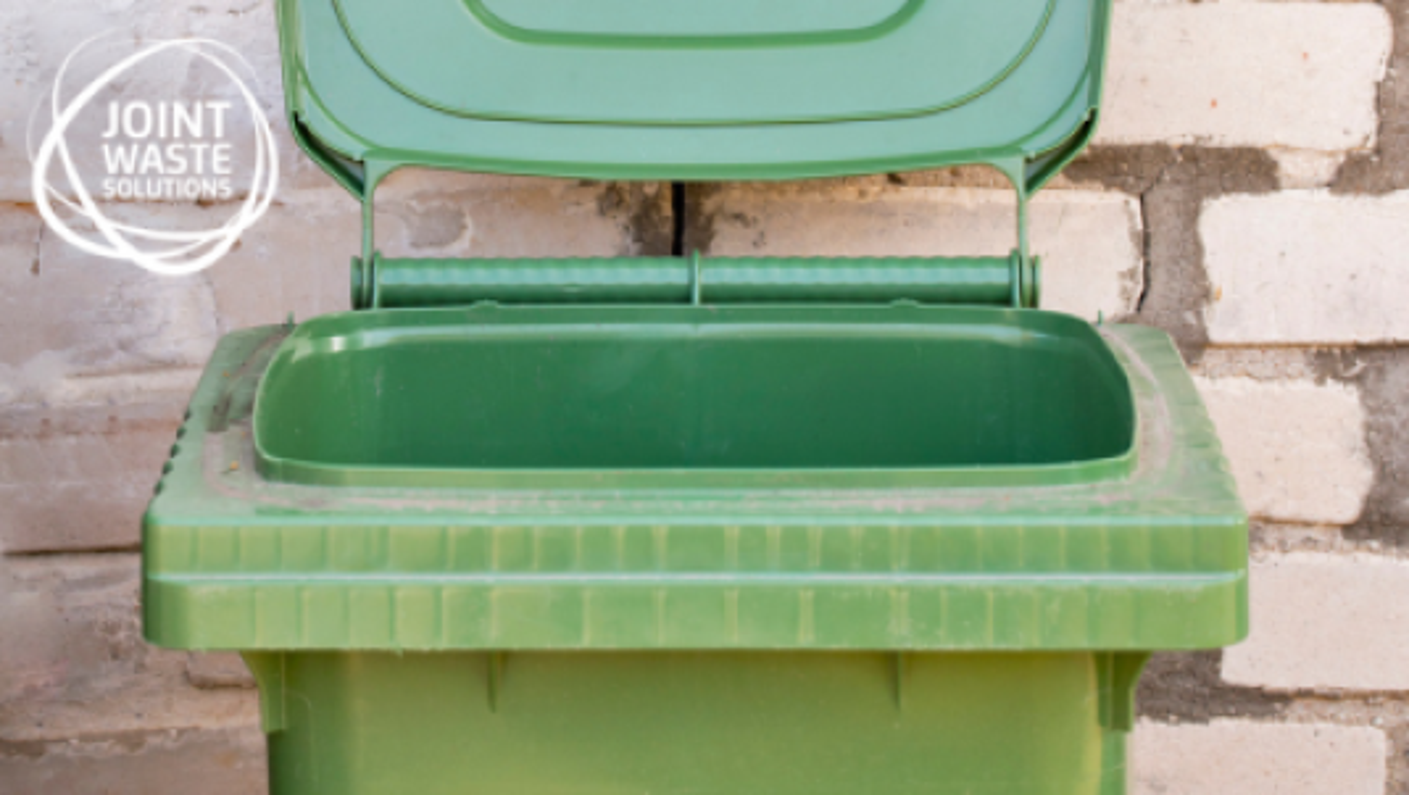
**Between the bin opening seen at x=691, y=393 and the white painted brick seen at x=944, y=227, what's the distance (centimeters)?**
27.1 cm

**Between the spot at pixel x=754, y=483 and the spot at pixel x=106, y=390, what's the distance (centimeters)?**
56.9 cm

**Between the spot at pixel x=1157, y=264 and the spot at pixel x=401, y=390, what's the distance (centimeters)?**
49.0 cm

